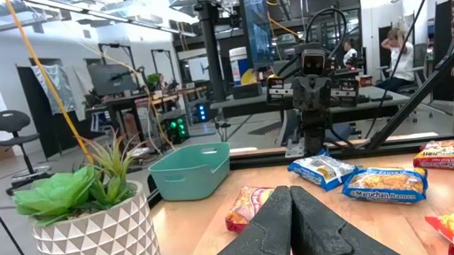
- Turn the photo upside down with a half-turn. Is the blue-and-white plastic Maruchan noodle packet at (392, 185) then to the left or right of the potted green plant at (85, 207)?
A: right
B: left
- B
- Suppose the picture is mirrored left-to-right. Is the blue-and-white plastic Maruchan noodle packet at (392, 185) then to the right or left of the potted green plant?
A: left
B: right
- A
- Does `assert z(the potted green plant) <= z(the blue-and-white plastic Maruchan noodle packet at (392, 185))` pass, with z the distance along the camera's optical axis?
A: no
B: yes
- B
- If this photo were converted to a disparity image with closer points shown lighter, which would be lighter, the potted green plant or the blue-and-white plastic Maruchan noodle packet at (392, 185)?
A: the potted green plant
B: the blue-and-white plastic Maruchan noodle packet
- A
